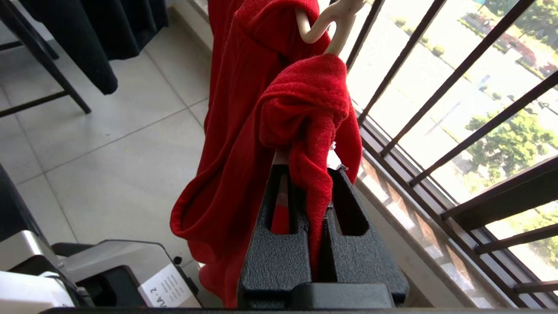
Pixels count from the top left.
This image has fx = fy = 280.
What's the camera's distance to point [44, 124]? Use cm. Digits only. 116.4
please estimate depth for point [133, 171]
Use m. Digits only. 1.119
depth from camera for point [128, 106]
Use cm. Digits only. 126.2
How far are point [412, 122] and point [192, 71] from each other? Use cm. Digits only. 107.2
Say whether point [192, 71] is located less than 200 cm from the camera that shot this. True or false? True
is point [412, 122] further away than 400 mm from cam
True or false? True
